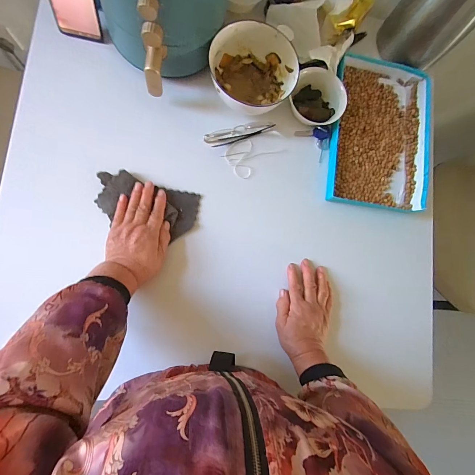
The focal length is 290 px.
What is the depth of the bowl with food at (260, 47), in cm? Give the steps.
Opposite edges: (252, 20), (252, 115)
Actual span ≈ 16.5 cm
Span in the image = 115 - 20 = 95 px
Distance from the camera = focal length × actual span / span in the image = 290 × 16.5 / 95 = 50.4 cm
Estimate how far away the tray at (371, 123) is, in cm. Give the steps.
Opposite edges: (377, 58), (377, 207)
Actual span ≈ 28.5 cm
Span in the image = 207 - 58 = 149 px
Distance from the camera = focal length × actual span / span in the image = 290 × 28.5 / 149 = 55.5 cm
